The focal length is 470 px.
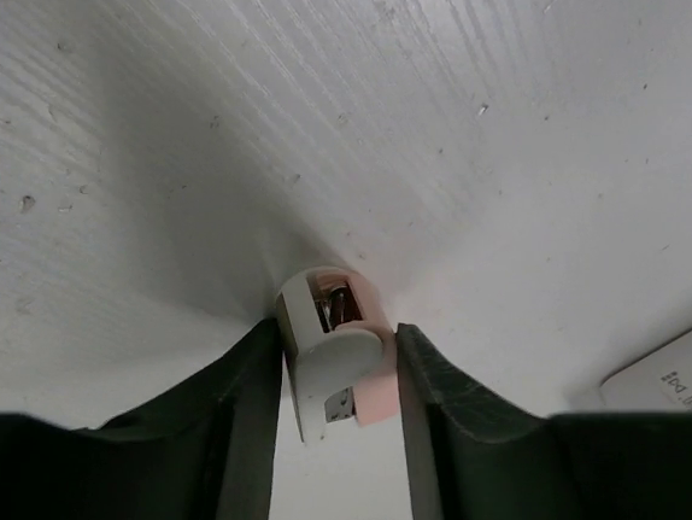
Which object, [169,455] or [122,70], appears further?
[122,70]

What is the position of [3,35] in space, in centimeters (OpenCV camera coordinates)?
(-5.7, -3.7, 8.1)

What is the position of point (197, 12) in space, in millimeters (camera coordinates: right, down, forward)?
(-27, -44, 87)

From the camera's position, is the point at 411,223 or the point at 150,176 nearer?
the point at 150,176

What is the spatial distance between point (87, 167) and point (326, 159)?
2.03 inches

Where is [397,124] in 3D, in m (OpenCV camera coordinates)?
(0.012, -0.032, 0.114)

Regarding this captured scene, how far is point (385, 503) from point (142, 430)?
0.909 ft

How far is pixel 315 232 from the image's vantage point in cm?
13.0

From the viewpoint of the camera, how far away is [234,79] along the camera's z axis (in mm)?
97

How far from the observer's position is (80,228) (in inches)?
4.27

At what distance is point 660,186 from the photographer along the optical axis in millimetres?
160

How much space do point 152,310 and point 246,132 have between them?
59mm

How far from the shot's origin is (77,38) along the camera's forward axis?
84 mm

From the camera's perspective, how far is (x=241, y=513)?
0.084m

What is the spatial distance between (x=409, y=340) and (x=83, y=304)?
84mm

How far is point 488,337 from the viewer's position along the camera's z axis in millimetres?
194

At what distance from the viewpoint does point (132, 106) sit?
0.310 ft

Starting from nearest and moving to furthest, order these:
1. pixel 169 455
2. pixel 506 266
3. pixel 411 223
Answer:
pixel 169 455, pixel 411 223, pixel 506 266

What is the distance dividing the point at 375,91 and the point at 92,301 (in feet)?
0.290

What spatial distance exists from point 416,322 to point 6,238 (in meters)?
0.124

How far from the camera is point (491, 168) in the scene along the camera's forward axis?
13.2cm

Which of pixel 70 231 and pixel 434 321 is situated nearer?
pixel 70 231

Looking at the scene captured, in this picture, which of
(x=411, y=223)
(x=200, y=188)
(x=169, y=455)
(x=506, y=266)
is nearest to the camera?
(x=169, y=455)
